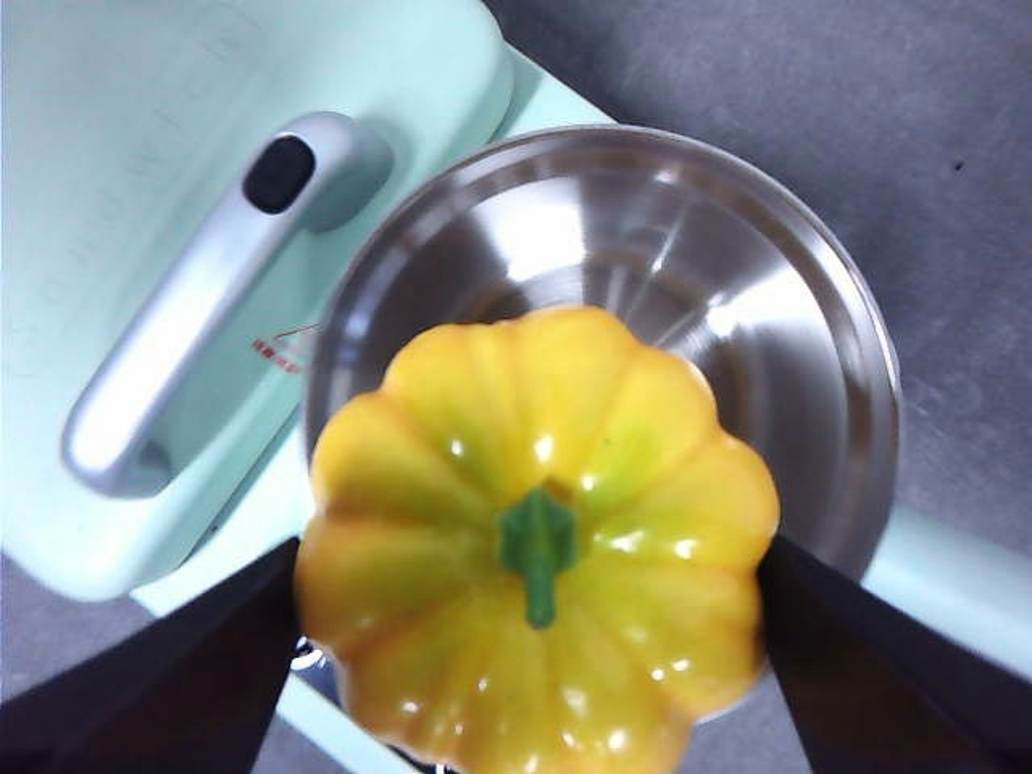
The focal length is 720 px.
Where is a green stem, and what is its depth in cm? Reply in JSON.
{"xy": [536, 528], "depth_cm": 10.2}
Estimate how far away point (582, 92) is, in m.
0.331
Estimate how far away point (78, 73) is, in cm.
25.3
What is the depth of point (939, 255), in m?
0.320
